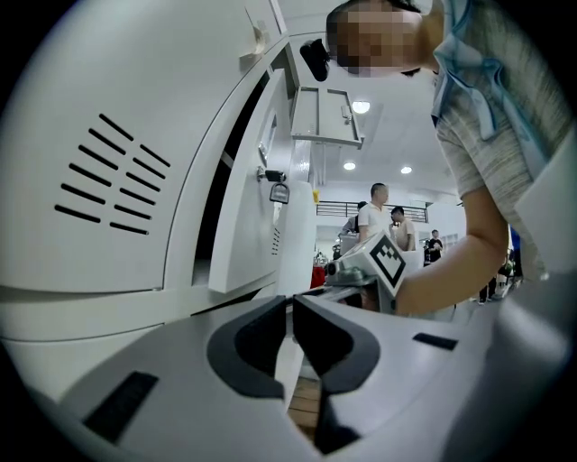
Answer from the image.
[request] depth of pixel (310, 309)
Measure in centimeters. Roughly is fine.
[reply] 8 centimeters
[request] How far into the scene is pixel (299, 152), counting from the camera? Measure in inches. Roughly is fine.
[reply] 22 inches
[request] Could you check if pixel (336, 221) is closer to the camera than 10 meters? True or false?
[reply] true
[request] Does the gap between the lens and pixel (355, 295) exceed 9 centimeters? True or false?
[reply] true
